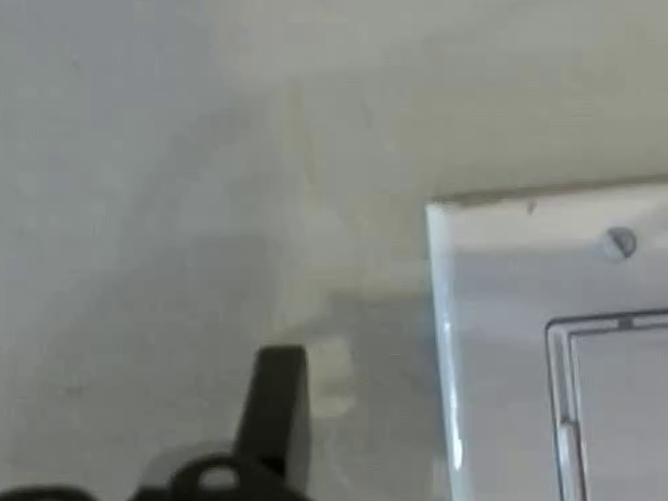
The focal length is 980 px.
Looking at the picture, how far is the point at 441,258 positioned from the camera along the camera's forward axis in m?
0.21

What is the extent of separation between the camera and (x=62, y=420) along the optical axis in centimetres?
23.1

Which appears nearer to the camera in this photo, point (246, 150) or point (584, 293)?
point (584, 293)

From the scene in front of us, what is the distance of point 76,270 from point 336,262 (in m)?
0.06

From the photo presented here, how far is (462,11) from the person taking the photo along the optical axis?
22.3 cm

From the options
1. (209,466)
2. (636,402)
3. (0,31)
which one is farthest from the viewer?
(0,31)

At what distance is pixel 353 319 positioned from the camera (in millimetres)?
222

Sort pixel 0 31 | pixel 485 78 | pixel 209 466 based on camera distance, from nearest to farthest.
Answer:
pixel 209 466 < pixel 485 78 < pixel 0 31

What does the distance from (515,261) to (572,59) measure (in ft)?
0.16

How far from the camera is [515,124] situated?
0.720 ft

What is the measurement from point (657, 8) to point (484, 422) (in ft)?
0.33

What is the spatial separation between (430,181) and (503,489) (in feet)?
0.23

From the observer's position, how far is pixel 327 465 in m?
0.22

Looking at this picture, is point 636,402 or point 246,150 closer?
point 636,402

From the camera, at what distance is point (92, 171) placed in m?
0.23

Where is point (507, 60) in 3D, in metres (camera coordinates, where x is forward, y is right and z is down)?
(0.221, 0.039, -0.043)

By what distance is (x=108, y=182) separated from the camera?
0.23m

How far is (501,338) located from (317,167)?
58 millimetres

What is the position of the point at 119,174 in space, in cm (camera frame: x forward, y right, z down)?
(23.4, -5.0, -1.8)

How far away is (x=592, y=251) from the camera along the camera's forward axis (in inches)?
8.14

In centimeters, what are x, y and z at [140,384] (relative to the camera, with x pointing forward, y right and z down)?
(22.9, -4.4, 3.1)

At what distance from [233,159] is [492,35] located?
0.215 feet

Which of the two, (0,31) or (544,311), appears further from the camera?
(0,31)
